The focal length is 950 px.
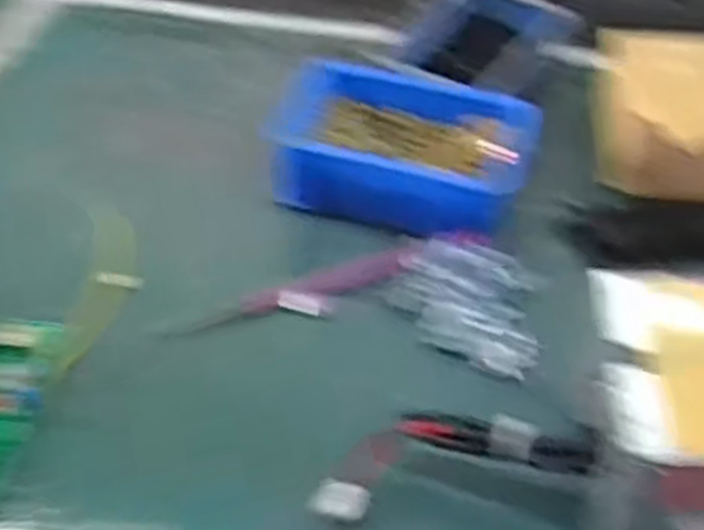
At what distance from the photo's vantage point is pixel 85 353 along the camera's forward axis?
0.515 metres

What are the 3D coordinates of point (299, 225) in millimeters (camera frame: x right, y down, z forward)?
(-33, -25, 601)

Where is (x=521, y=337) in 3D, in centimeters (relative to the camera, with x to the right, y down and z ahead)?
(9.4, 4.0, 53.9)

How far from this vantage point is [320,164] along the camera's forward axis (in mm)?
578

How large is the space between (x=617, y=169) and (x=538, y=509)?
10.98 inches

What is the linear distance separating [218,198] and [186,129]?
8.3 centimetres

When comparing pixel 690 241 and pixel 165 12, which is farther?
pixel 165 12

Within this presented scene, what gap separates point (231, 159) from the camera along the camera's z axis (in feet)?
2.083

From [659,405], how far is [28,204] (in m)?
0.412

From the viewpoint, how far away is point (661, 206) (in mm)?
636

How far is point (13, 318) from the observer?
20.88 inches

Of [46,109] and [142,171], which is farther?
[46,109]

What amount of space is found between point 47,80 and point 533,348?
435mm

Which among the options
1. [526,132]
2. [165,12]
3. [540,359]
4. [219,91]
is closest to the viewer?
[540,359]

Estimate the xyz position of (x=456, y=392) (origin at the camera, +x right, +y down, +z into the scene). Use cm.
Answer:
(5.4, 6.6, 50.4)

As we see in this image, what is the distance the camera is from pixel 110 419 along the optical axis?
49.1 cm

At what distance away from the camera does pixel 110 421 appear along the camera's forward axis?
0.489m

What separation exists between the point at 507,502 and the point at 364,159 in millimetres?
223

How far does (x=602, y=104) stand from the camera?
654mm

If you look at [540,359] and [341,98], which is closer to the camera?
[540,359]

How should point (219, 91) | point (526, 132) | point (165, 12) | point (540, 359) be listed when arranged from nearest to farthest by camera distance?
point (540, 359) → point (526, 132) → point (219, 91) → point (165, 12)

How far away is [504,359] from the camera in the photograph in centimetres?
52.6

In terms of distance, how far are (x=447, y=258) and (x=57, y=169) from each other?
0.901ft
